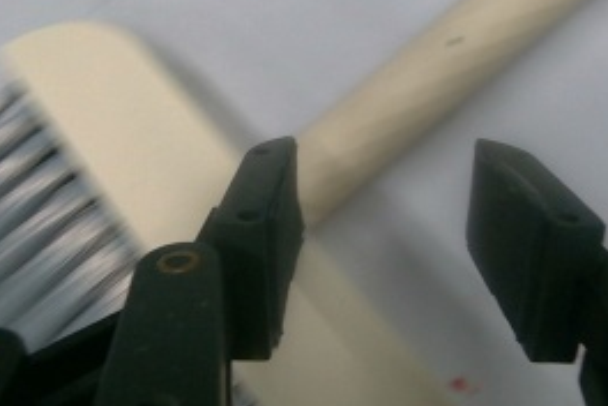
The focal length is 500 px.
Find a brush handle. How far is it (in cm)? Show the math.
Pixel: (466, 49)
Opposite edges: (449, 11), (498, 69)
Size in pixels = sqrt((498 - 449)**2 + (69 - 11)**2) = 76 px
Physical size ~ 2.2 cm
Depth = focal length * physical size / size in pixels = 500 * 2.2 / 76 = 14.5 cm
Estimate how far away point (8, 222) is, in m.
0.140
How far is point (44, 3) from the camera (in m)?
0.163
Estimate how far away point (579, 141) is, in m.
0.140
